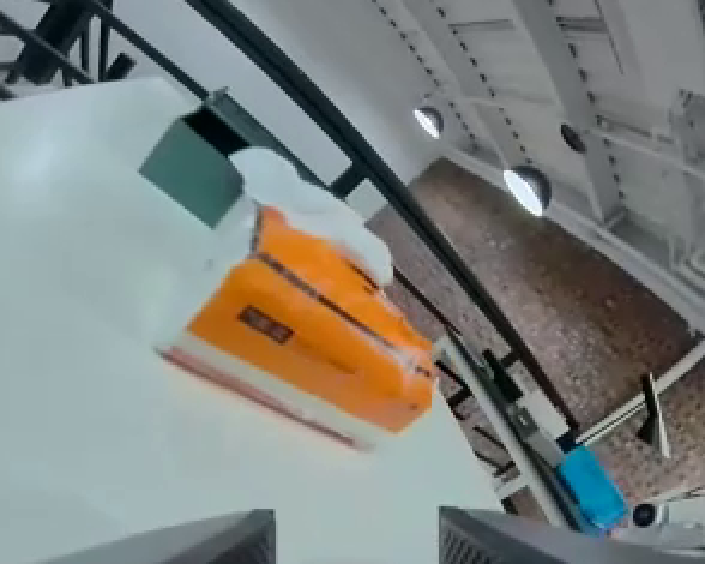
Point to any box.
Answer: (303, 351)
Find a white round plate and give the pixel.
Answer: There isn't a white round plate in this view.
